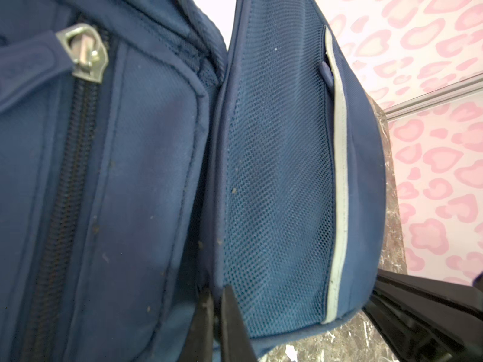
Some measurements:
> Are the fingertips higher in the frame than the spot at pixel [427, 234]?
no
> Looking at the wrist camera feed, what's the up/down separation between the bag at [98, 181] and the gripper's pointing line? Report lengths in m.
up: 0.053
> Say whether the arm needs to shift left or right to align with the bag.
left
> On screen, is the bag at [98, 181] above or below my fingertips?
above
